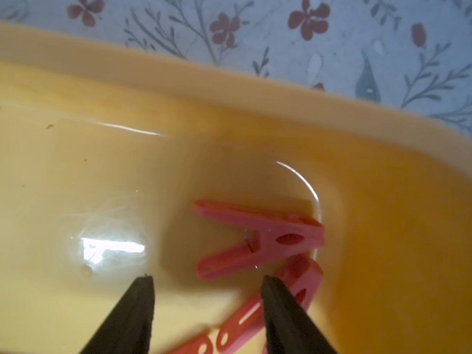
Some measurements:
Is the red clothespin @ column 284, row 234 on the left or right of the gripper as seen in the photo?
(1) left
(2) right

2

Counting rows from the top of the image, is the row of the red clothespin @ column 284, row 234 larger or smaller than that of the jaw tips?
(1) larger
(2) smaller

2

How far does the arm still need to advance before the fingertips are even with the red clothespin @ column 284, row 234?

1.3 centimeters

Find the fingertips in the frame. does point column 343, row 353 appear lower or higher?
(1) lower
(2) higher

1

